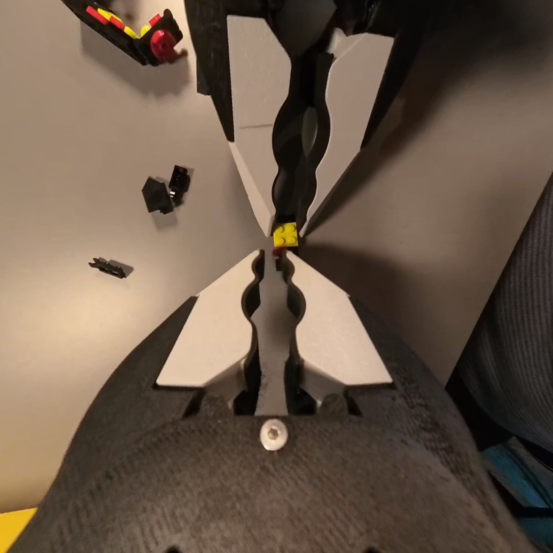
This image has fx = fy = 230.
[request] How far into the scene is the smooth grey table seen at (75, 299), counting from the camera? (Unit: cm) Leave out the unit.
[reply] 16.1
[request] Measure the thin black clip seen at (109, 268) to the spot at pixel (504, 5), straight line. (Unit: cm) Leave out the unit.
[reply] 33.2
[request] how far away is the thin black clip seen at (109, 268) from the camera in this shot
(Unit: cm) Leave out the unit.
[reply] 15.5
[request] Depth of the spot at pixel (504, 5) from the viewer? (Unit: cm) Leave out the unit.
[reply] 16.5
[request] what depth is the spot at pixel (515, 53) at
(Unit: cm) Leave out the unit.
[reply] 16.7
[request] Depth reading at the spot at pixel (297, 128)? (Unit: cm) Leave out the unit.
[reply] 16.3
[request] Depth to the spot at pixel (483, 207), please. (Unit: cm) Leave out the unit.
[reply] 17.2
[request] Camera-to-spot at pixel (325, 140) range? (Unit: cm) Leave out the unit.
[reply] 11.7
